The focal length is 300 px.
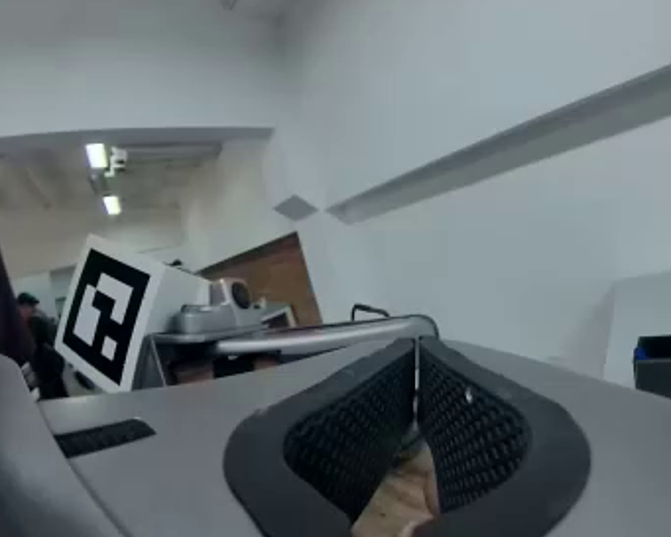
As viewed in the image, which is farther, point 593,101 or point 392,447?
point 593,101

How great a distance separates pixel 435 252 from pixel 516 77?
0.81m

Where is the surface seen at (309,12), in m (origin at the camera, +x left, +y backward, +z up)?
(0.225, -1.339, 1.436)

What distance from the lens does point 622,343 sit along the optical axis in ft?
1.73

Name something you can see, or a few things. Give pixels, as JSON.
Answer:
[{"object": "pen holder", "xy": [658, 364]}]

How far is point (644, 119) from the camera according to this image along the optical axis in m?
0.51

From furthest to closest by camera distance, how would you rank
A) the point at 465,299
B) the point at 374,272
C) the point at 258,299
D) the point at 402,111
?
1. the point at 258,299
2. the point at 374,272
3. the point at 465,299
4. the point at 402,111

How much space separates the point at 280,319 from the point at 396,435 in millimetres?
2597

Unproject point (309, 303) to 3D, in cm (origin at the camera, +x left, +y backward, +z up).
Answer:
(19.1, -230.5, -26.5)

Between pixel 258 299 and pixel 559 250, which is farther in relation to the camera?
pixel 258 299

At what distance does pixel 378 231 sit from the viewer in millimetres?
1531

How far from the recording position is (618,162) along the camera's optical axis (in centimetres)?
62.3

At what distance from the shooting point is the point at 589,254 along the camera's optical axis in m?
0.80

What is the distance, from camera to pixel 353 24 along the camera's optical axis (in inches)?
44.38

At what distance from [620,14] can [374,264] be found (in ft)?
4.97

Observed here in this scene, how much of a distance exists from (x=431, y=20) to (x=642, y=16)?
745 mm

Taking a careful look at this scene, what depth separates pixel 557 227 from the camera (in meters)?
0.85

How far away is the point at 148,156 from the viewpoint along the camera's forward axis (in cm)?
287.9
